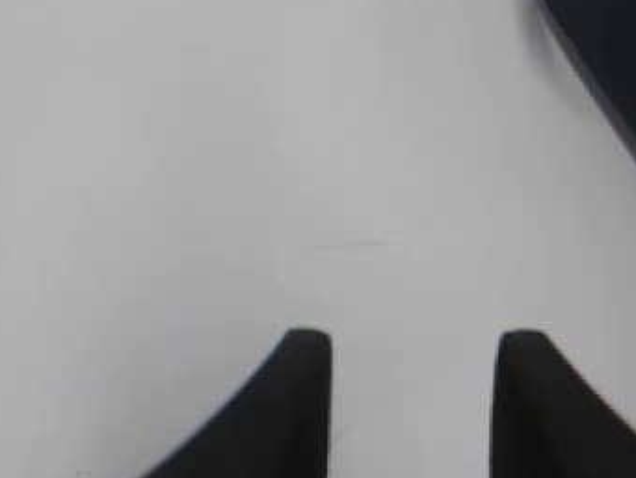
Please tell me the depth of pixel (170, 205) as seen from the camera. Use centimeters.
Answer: 41.5 centimeters
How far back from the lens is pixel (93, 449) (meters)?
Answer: 0.353 meters
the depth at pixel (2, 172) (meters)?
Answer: 0.439 meters
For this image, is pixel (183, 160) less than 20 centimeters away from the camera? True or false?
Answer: False
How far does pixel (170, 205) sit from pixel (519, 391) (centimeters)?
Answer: 32.7 centimeters
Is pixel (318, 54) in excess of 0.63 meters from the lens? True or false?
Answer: False
